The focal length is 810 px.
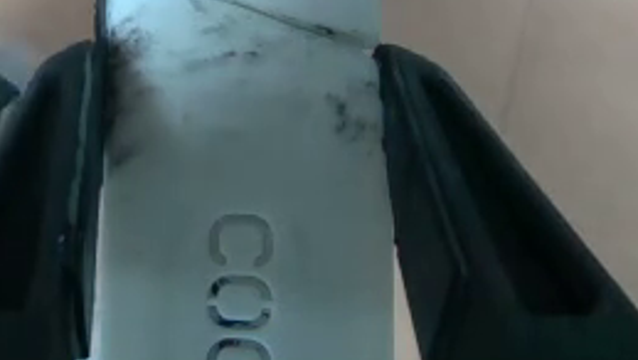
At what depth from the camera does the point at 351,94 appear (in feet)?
0.40

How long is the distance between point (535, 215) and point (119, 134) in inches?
2.27

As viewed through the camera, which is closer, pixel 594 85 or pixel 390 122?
pixel 390 122

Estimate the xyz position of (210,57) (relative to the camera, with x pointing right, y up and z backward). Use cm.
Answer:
(-1.6, 1.8, -11.9)

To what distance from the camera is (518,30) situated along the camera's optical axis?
47.4cm

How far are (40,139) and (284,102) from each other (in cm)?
3.7

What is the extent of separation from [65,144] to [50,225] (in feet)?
0.05

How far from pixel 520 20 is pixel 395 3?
0.07 m

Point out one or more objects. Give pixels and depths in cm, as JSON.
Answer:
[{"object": "spatula", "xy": [259, 240], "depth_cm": 12.0}]

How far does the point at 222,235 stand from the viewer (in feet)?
0.39

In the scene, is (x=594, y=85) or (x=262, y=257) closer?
(x=262, y=257)

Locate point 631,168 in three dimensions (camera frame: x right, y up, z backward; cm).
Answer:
(15.6, 0.8, -44.5)

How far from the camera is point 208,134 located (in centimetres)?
11.8

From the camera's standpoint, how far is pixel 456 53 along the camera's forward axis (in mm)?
470

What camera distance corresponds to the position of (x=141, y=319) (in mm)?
117

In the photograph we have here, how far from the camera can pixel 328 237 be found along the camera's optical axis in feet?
0.40

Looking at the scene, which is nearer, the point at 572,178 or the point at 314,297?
the point at 314,297

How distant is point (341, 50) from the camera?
0.12m
